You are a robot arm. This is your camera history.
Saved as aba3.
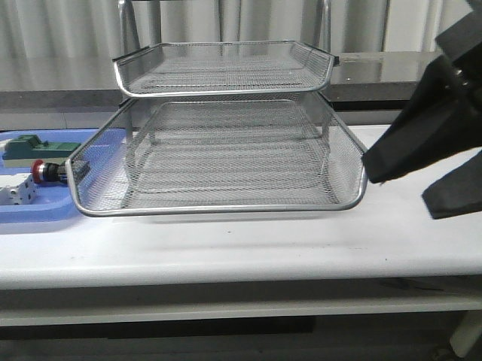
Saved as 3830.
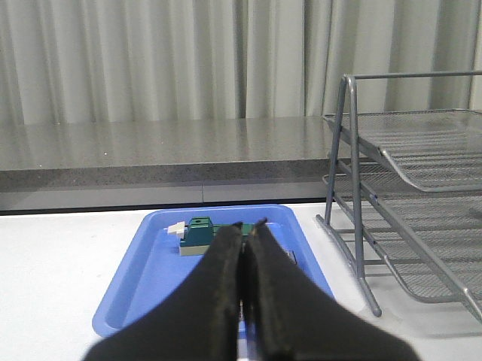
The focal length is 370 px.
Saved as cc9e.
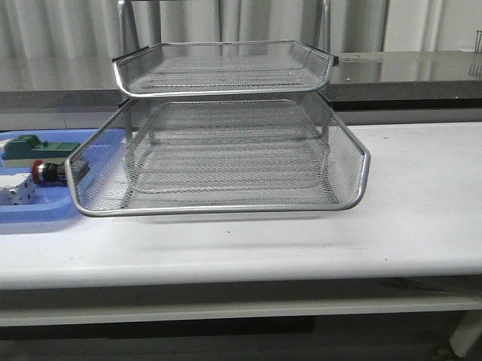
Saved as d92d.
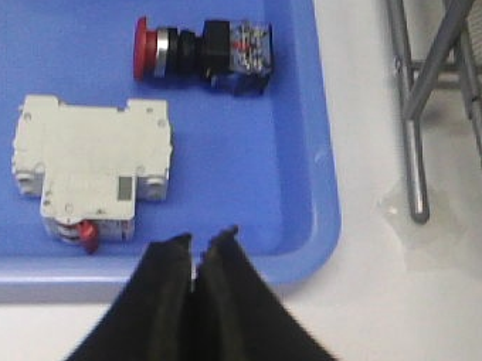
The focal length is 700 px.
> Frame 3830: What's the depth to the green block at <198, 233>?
~552 mm
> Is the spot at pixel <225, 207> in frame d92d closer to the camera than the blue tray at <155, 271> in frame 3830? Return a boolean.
true
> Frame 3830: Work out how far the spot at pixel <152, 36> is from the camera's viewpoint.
~1137 mm
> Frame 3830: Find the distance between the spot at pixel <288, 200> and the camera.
~759 mm
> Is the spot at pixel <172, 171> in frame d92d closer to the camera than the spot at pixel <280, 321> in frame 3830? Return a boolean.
false
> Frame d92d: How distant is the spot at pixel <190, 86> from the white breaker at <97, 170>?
~92 mm
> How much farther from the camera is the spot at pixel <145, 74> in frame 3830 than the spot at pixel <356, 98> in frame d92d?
767 mm
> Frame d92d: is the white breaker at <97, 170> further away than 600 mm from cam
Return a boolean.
false
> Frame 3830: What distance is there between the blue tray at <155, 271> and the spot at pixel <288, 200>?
~333 mm
